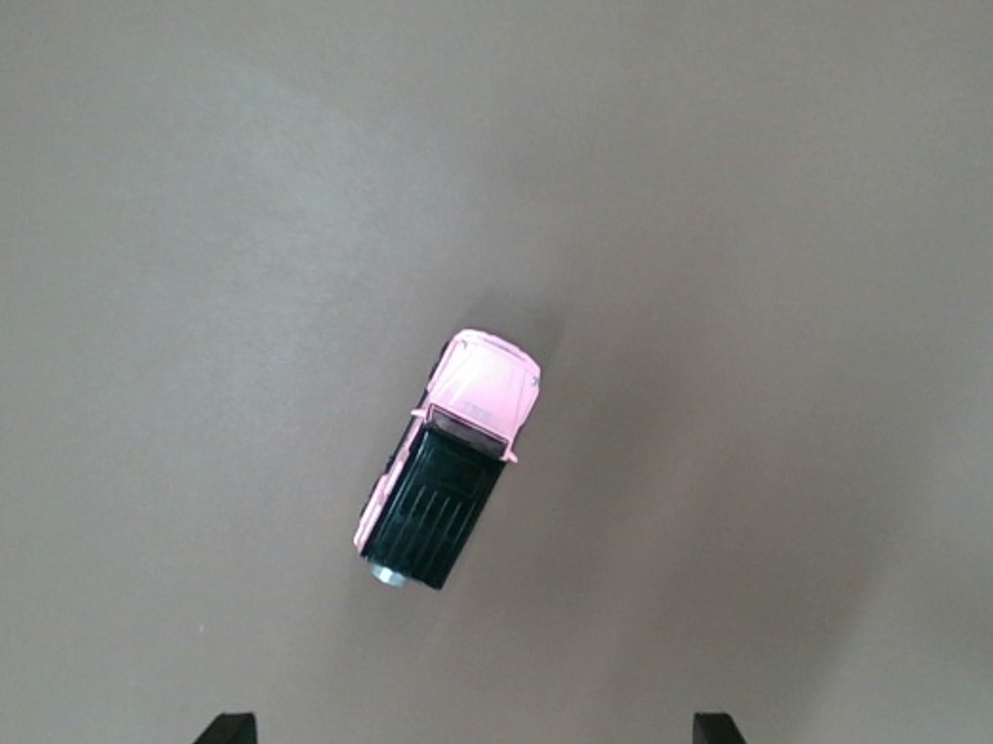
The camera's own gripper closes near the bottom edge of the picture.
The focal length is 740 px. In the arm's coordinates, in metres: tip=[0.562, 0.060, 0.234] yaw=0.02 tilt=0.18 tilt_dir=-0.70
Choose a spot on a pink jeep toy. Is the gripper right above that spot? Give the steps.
Pink jeep toy: pixel (430, 493)
Going straight down, the gripper lands at: (446, 499)
Gap right in the image ≈ -0.007 m
Gap up in the image ≈ 0.003 m
Image right, in the arm's axes = (cos(yaw), sin(yaw)) = (cos(0.02), sin(0.02)) = (1.000, 0.020)
Image up, in the arm's axes = (-sin(yaw), cos(yaw)) = (-0.020, 1.000)
Move = gap right × image right + gap up × image up = -0.007 × (1.000, 0.020) + 0.003 × (-0.020, 1.000) = (-0.007, 0.003) m
Goal = tip + move = (0.562, 0.060) + (-0.007, 0.003) = (0.555, 0.063) m
Length of the move = √((-0.007)² + 0.003²) = 0.008 m
Lined up (within 0.02 m)? 0.008 < 0.02, so yes
